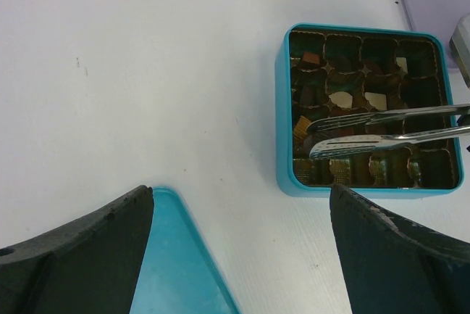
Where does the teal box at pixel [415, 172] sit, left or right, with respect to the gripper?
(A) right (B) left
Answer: A
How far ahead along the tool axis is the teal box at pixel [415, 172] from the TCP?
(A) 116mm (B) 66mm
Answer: A
